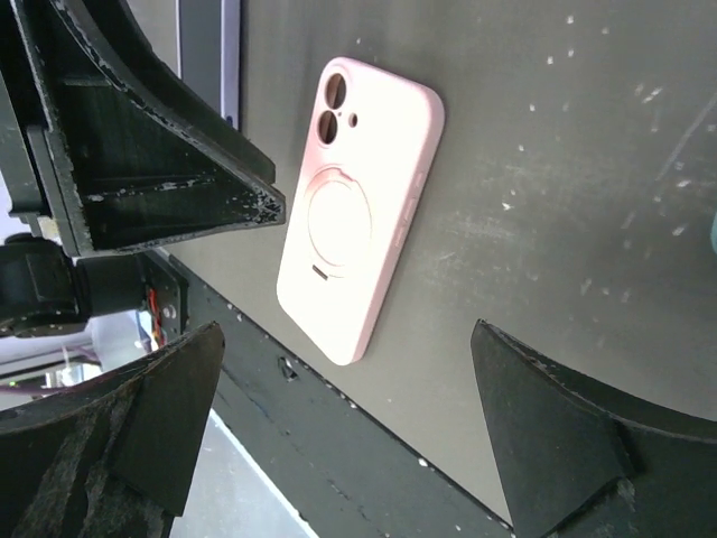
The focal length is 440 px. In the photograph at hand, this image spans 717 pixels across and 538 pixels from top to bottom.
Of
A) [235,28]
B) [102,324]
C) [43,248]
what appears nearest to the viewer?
[235,28]

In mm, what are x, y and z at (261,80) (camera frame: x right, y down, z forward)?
(-61, -121, 275)

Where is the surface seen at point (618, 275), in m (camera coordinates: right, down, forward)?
(0.086, 0.001, 0.144)

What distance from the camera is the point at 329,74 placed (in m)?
0.212

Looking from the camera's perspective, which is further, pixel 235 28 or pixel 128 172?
pixel 235 28

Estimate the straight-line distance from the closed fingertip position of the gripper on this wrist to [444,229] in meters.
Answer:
0.071

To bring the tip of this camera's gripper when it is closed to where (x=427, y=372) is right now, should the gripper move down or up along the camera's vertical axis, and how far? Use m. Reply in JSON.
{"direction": "down", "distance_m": 0.028}

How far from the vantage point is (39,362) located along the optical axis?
2.340ft

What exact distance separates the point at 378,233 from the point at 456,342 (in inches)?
2.40

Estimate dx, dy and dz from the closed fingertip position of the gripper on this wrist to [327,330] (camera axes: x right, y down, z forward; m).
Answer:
(-0.013, 0.012, 0.096)

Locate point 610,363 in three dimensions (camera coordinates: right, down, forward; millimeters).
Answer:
(87, 31, 150)

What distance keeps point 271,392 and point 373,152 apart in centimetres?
20.2

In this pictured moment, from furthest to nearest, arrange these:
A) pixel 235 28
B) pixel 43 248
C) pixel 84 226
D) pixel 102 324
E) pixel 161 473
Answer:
pixel 102 324 → pixel 43 248 → pixel 235 28 → pixel 84 226 → pixel 161 473

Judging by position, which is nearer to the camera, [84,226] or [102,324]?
[84,226]

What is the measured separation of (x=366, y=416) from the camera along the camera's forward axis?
0.825ft

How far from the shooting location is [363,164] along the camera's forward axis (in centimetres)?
20.5

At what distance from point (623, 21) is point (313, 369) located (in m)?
0.235

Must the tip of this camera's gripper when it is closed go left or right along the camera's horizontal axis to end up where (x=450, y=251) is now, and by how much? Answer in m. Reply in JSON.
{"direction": "right", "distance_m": 0.044}

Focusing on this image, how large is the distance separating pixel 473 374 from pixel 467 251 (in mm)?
55

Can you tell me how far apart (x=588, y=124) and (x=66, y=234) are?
18.7cm

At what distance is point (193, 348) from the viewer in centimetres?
12.3

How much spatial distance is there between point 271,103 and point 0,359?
0.688 meters

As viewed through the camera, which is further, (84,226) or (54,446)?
(84,226)

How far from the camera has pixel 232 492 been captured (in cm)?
40.3

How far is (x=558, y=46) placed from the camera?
0.146 m

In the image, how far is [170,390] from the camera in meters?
0.107

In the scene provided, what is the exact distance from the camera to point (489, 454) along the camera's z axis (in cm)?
19.4
